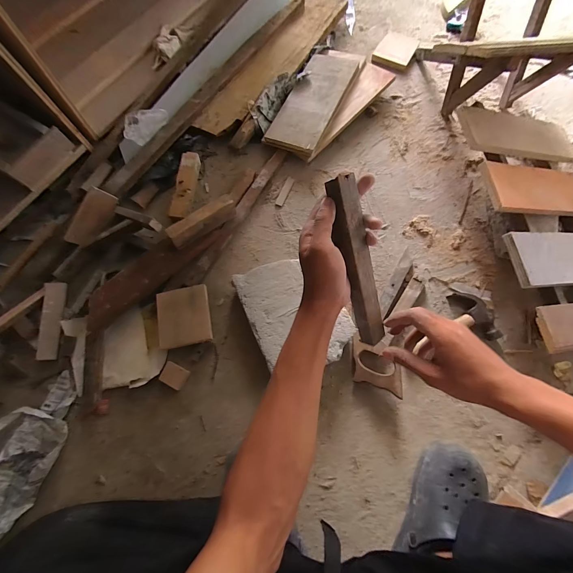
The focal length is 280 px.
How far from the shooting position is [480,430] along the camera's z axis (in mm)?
581

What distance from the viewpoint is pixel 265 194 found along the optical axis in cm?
74.6

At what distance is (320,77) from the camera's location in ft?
2.660

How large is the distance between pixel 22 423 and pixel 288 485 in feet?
1.950

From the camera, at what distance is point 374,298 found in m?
0.348

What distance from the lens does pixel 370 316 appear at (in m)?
0.348

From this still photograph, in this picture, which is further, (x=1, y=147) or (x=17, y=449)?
(x=1, y=147)

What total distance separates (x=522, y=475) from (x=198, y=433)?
2.127ft

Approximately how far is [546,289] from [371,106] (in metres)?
0.652

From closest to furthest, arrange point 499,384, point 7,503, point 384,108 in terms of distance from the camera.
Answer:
point 499,384 < point 7,503 < point 384,108

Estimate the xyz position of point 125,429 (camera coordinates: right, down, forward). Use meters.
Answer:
(-0.329, 0.293, 0.570)

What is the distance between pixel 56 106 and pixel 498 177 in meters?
0.994

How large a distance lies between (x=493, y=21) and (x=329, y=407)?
133.5 cm

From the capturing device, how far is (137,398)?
585 millimetres

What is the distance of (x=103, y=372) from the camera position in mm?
602

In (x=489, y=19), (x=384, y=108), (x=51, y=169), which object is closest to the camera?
(x=51, y=169)

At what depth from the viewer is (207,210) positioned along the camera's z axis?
64.3cm

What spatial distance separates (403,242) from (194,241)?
519mm

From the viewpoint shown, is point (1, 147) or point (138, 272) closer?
point (138, 272)

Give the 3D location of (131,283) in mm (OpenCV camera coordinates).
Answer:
(-343, -6, 617)

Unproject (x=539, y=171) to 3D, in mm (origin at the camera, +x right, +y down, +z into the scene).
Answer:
(588, -268, 648)

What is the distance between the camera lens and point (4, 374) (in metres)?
0.614
